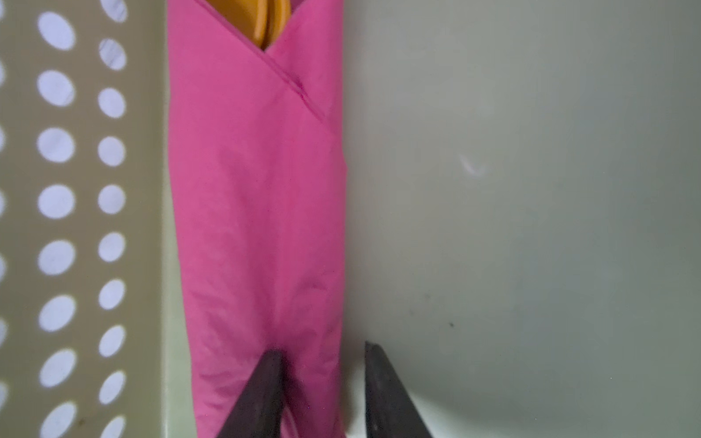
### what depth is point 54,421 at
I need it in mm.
83 millimeters

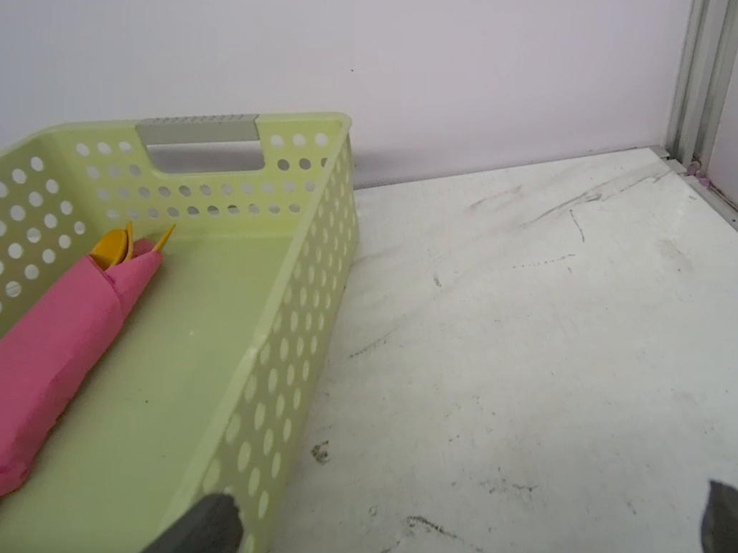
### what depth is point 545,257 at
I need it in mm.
306 millimeters

